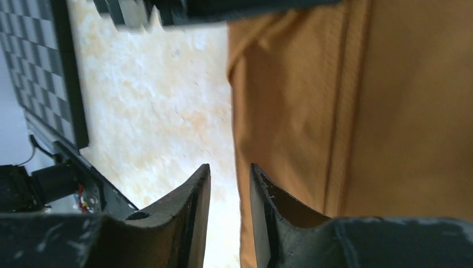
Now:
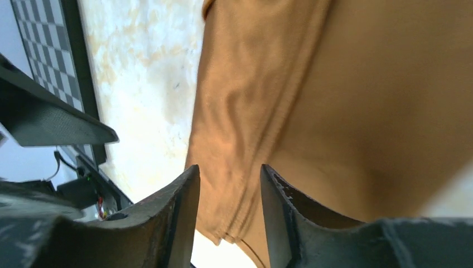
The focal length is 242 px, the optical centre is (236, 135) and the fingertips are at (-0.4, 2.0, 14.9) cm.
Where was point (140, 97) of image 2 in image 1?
[132, 70]
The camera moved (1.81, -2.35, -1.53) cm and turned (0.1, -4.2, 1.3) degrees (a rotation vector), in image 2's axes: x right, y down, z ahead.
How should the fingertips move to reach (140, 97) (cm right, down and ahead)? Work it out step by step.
Match in image 1: (132, 70)
Lens distortion: small
Corrected for the turn = (132, 70) rotated by (-0.1, 4.2, -1.3) degrees = (151, 74)
Parallax in y = 74 - 97 = -23 px
Pixels from centre = 74 - 135 = -61 px
Depth = (focal length * move down - pixels from centre * move ahead) / parallax = (242 * (-2.35) - (-61) * (-1.53)) / (-23) = (-568.7 - 93.33) / (-23) = -662.03 / (-23) = 28.8 cm
Right of the camera = (x - centre x) * depth / focal length = (140 - 236) * 28.8 / 242 = -11.4 cm
Down from the camera = (y - centre y) * depth / focal length = (97 - 135) * 28.8 / 242 = -4.5 cm
From the fingertips = (right, down, depth) - fingertips = (-11.4, -4.5, 28.8) - (-0.4, 2.0, 14.9) = (-11.0, -6.5, 13.9) cm
Would closing now pinch that exact spot? no
